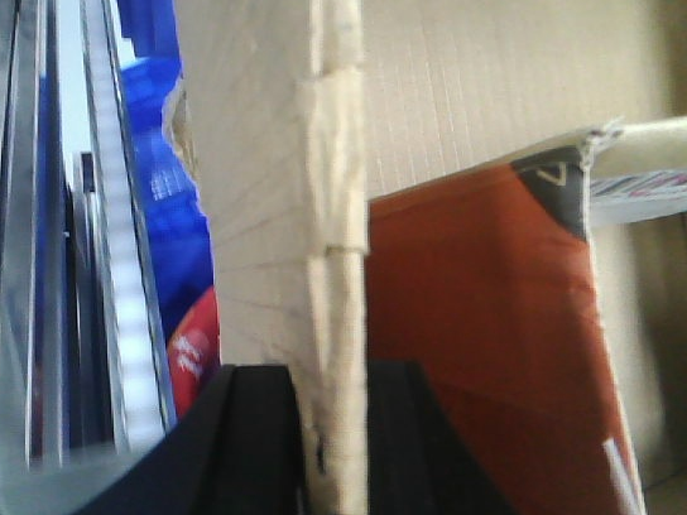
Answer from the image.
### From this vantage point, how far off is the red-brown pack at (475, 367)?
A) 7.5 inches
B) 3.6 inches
A

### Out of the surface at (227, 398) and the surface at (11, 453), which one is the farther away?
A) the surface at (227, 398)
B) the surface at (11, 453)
B

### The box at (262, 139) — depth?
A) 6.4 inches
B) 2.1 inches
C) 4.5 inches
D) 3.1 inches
C

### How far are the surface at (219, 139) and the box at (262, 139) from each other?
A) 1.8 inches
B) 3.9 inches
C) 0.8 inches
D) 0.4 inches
A

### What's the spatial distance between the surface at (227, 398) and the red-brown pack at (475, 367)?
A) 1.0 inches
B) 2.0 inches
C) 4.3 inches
C

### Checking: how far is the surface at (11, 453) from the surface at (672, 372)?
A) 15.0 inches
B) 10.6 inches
A

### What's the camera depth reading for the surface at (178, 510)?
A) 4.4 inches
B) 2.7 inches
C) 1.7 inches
B

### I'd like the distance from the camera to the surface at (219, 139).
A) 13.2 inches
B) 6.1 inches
B

